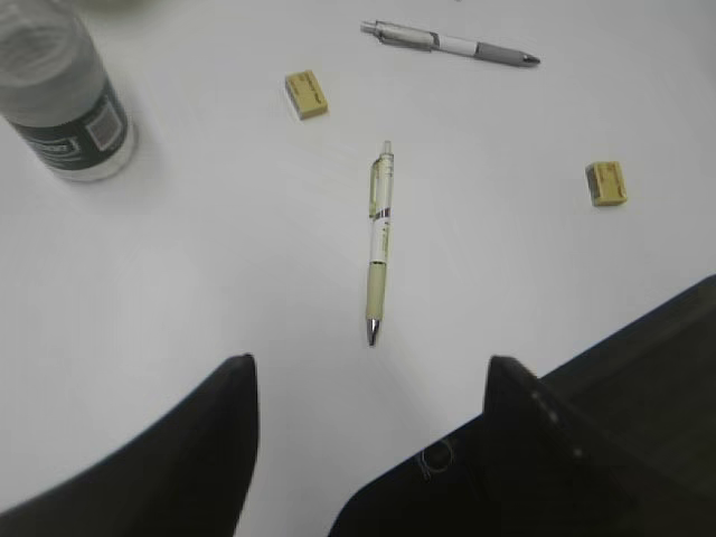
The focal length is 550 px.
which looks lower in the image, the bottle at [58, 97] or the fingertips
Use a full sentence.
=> The fingertips are lower in the image.
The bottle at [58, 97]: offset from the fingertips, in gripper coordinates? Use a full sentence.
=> Using the gripper's own axes, the move from the fingertips to the bottle at [58, 97] is 6.1 in left, 1.8 in up and 7.3 in forward.
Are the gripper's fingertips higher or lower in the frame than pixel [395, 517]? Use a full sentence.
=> In the frame, the gripper's fingertips appear higher than pixel [395, 517].
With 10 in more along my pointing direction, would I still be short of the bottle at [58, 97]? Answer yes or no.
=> no
